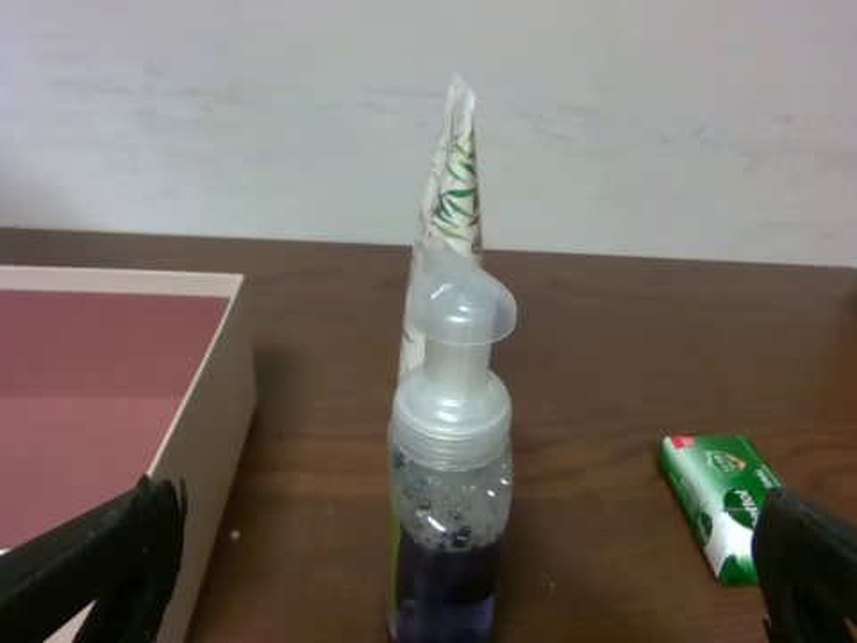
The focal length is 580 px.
From the camera's view, if a tape measure were pulled out from the gripper to reach the green packet at pixel (715, 470), which way would it extend, right or left?
right
Going to the green packet at pixel (715, 470) after the bottle at pixel (449, 431), would the gripper head left or right?
right
At a constant speed, which of the green packet at pixel (715, 470) or the bottle at pixel (449, 431) would the camera reach sooner if heading straight for it?
the bottle
Suppose one were moved onto the camera's line of sight to the other, both keeping their distances. Which of the green packet at pixel (715, 470) or the bottle at pixel (449, 431) would be blocked?
the green packet
